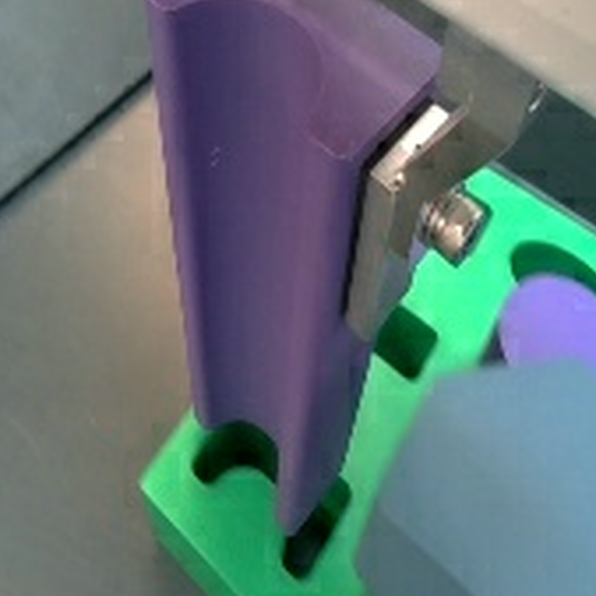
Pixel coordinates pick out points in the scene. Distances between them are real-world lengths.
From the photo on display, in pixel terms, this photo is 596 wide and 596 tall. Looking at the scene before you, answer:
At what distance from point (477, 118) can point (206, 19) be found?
0.06 m

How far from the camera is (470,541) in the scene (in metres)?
0.12

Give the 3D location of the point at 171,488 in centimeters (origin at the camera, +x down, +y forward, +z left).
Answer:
(6.1, 22.9, 5.4)

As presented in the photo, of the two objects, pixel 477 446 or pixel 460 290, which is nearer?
pixel 477 446

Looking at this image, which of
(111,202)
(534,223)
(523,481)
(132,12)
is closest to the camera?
(523,481)

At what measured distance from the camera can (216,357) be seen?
0.669 ft

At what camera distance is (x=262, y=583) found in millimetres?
214

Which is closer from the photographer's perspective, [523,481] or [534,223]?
[523,481]

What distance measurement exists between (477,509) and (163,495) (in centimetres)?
14.1

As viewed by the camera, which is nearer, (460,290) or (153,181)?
(460,290)

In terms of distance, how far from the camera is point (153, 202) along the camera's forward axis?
37.0cm

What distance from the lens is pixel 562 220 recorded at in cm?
31.4

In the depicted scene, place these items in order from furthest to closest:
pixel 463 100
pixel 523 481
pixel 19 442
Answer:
pixel 19 442
pixel 523 481
pixel 463 100

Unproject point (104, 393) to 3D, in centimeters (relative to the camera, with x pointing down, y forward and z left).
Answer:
(4.0, 30.3, 11.0)

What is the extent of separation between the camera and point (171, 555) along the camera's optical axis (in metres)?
0.27

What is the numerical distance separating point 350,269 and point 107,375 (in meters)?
0.22

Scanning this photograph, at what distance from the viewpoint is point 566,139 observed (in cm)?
37.4

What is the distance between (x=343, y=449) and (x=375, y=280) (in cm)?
10.2

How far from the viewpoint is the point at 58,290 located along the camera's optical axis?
0.33 m

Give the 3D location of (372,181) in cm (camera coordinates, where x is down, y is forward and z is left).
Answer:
(-1.6, 10.5, -1.4)

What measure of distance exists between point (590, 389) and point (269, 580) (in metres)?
0.13

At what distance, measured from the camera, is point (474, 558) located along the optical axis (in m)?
0.12

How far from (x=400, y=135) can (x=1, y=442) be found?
0.871ft
